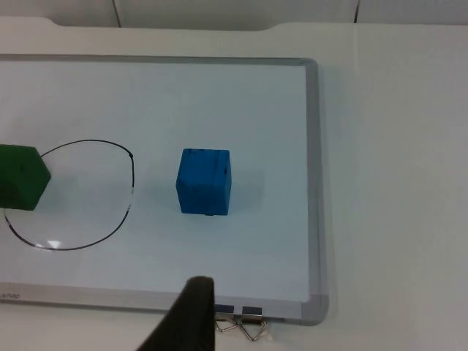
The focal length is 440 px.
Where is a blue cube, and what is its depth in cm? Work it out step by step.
Location: (205, 181)
Edges: (202, 213), (205, 149)
Apparent span = √((205 - 202)² + (213 - 149)²) = 64 px
True span ≈ 6.7 cm
Depth = focal length × true span / apparent span = 440 × 6.7 / 64 = 46.1 cm
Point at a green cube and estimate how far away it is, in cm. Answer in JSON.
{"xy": [22, 175], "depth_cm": 45.1}
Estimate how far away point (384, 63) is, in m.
0.63
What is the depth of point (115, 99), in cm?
60.2
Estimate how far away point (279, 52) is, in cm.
66.5
